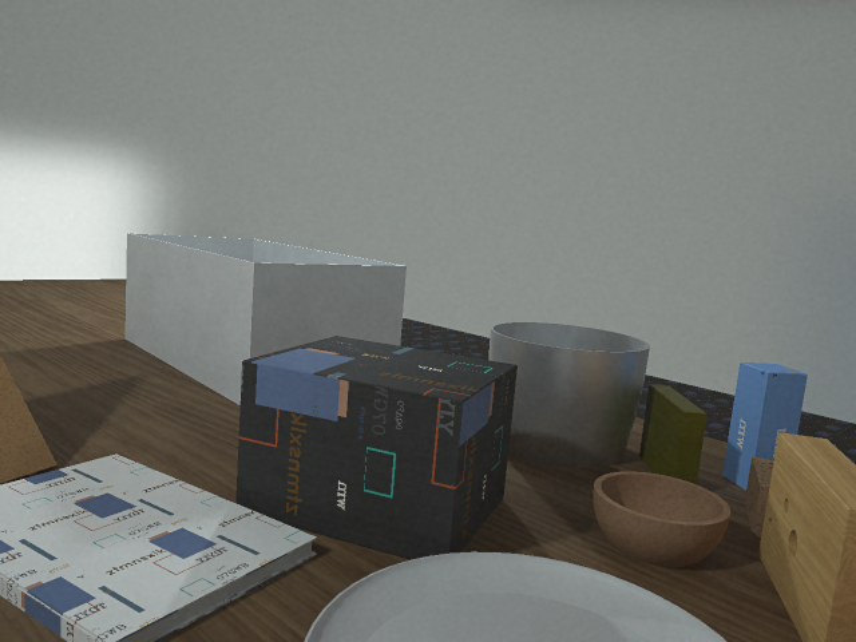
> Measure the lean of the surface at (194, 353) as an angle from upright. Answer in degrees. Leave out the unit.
0
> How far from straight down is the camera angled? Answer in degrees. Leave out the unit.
81
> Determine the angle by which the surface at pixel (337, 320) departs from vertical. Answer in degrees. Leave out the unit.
0
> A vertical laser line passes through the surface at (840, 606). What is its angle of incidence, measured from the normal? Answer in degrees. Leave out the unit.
90
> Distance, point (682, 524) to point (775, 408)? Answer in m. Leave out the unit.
0.184
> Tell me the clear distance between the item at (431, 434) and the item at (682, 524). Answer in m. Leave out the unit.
0.059
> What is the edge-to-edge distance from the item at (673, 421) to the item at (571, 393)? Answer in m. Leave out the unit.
0.005
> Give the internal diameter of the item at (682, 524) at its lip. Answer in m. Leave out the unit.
0.069
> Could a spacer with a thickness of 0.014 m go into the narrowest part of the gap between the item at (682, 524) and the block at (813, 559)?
Yes.
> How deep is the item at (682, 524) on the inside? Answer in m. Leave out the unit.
0.026
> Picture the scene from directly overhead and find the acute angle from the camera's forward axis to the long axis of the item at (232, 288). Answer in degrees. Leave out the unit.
41
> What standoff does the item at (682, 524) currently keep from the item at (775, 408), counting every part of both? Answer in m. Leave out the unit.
0.105
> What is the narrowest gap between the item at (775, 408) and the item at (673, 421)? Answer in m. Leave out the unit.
0.040
